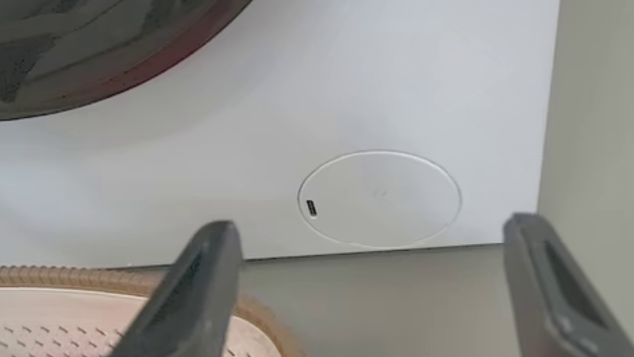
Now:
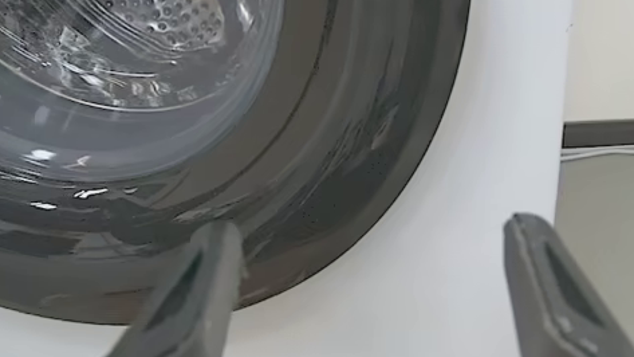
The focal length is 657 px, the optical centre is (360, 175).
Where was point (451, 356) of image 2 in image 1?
[434, 138]
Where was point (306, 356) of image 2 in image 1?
[253, 150]
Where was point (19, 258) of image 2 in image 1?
out of view
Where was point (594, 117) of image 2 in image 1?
out of view
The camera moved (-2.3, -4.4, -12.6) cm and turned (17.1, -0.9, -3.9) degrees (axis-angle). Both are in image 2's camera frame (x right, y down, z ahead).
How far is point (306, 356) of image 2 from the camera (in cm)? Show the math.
Match in image 1: (253, 150)
Lens distortion: small
With the camera's turn undone = (253, 150) rotated by (-17.1, 0.9, 3.9) degrees = (256, 342)
Shift in x = 256 − 306 = -50 px
Pixels from centre = 256 − 360 = -104 px
Depth = (focal length × move right − pixels from centre × move ahead) ÷ shift = (657 × (-2.3) − (-104) × (-12.6)) ÷ (-50) = (-1511.1 − 1310.4) ÷ (-50) = -2821.5 ÷ (-50) = 56.4 cm
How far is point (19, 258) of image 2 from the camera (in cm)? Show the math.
Match in image 1: out of view, so can't triangulate
Estimated depth ≈ 47.8 cm
